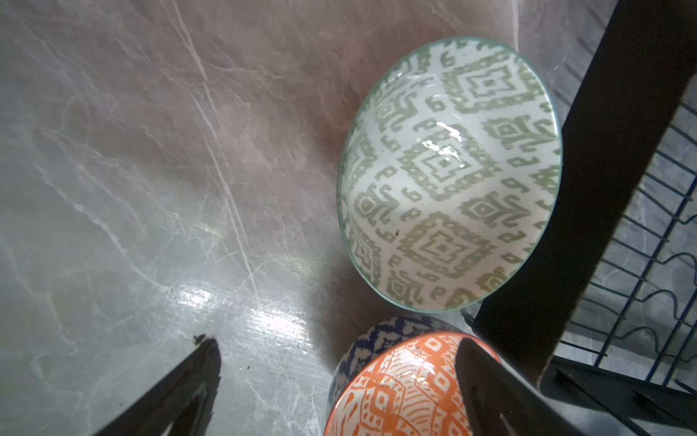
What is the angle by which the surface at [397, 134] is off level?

24 degrees.

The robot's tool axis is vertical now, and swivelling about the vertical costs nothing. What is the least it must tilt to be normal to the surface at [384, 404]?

27 degrees.

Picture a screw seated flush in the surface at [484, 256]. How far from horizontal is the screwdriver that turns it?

18 degrees.

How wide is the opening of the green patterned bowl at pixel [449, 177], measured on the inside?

11.0 centimeters.

